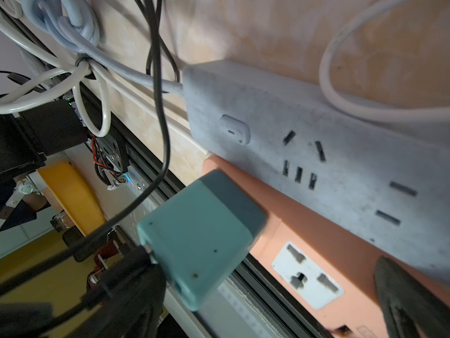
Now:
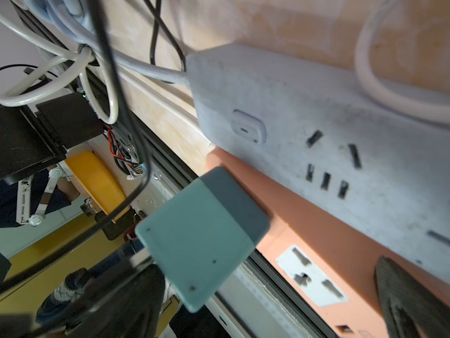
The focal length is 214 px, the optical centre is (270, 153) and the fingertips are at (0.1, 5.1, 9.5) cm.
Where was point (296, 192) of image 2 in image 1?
[275, 187]
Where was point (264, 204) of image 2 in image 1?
[259, 202]
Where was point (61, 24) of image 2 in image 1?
[58, 34]
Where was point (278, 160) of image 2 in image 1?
[259, 158]
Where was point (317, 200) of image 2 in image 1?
[292, 192]
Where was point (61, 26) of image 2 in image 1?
[58, 37]
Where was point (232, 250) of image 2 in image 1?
[232, 241]
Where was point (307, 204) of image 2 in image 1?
[285, 198]
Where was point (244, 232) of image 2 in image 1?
[243, 224]
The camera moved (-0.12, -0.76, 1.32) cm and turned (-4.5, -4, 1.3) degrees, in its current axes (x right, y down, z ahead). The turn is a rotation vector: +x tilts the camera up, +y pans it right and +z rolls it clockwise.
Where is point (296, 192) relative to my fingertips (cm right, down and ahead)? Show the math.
Same point in image 1: (275, 187)
Lens distortion: small
Corrected for the turn = (275, 187) rotated by (4.5, 4, -1.3) degrees = (290, 170)
Parallax in y = 170 − 192 = -22 px
Pixels from centre = 170 − 153 = 17 px
Depth = (focal length × move down − pixels from centre × move ahead) ÷ parallax = (214 × (-0.76) − 17 × 1.32) ÷ (-22) = (-162.64 − 22.44) ÷ (-22) = -185.08 ÷ (-22) = 8.4 cm
Right of the camera = (x − centre x) × depth ÷ focal length = (296 − 270) × 8.4 ÷ 214 = 1.0 cm
Down from the camera = (y − centre y) × depth ÷ focal length = (192 − 153) × 8.4 ÷ 214 = 1.5 cm
From the fingertips = (right, down, depth) − fingertips = (1.0, 1.5, 8.4) − (0.1, 5.1, 9.5) = (0.9, -3.6, -1.1) cm
Is that point where the fingertips would close? no
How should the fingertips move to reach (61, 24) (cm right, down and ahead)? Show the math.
Same point in image 1: (58, 34)
Lens distortion: small
Corrected for the turn = (58, 34) rotated by (4.5, 4, -1.3) degrees = (74, 24)
Parallax in x = 74 − 61 = 13 px
Pixels from centre = 74 − 270 = -196 px
Depth = (focal length × move right − pixels from centre × move ahead) ÷ parallax = (214 × (-0.12) − (-196) × 1.32) ÷ 13 = (-25.68 − (-258.72)) ÷ 13 = 233.04 ÷ 13 = 17.9 cm
Right of the camera ≈ -17.5 cm
Down from the camera ≈ -10.0 cm
From the fingertips = (right, down, depth) − fingertips = (-17.5, -10.0, 17.9) − (0.1, 5.1, 9.5) = (-17.6, -15.1, 8.4) cm
Is that point where the fingertips would close? no
